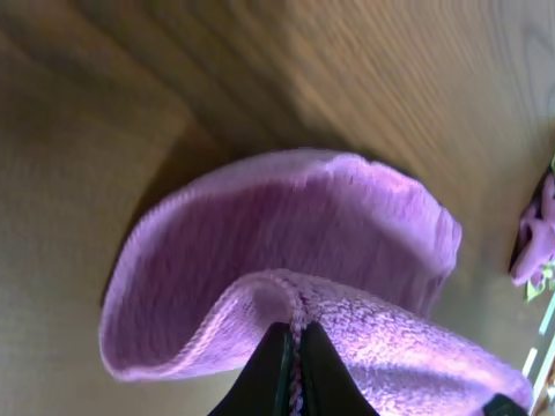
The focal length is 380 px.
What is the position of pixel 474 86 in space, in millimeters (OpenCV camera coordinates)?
(165, -102, 307)

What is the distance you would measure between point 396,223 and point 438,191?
0.066 metres

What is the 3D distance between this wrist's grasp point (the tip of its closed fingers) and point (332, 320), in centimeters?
2.7

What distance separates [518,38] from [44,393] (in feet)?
1.422

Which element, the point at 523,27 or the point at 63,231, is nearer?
the point at 63,231

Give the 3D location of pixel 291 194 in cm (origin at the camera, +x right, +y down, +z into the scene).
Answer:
(0.8, -0.7, 19.9)

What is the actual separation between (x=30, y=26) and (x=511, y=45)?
37.3cm

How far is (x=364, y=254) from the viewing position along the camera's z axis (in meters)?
0.265

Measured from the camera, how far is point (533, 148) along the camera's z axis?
449 millimetres

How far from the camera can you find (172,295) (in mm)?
170

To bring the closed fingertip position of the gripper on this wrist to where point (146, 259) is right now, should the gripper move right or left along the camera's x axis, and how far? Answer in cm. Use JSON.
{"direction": "left", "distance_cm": 5.7}

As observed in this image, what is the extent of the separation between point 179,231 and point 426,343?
0.117 meters

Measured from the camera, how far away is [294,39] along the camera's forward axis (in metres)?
0.176

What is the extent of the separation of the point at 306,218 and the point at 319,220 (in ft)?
0.036

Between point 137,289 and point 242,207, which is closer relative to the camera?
point 137,289

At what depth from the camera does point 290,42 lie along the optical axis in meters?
0.176

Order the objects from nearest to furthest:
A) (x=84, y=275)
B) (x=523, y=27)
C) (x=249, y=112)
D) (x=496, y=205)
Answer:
(x=84, y=275) → (x=249, y=112) → (x=523, y=27) → (x=496, y=205)

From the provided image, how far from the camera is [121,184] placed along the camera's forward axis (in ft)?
0.473

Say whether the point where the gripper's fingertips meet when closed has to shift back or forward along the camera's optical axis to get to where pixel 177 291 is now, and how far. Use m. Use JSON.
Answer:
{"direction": "forward", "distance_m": 0.076}

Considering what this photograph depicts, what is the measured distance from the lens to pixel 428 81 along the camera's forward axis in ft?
0.852

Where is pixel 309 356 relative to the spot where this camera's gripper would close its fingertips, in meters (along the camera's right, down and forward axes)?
(0.003, -0.005, -0.022)

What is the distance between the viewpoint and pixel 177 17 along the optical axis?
140mm

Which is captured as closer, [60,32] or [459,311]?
[60,32]

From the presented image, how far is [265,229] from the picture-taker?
19.5cm

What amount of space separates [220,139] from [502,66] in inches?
11.80

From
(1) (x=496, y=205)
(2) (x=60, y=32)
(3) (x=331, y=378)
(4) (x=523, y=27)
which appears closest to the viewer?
(3) (x=331, y=378)

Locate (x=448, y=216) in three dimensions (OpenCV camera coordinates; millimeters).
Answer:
(155, 8, 334)
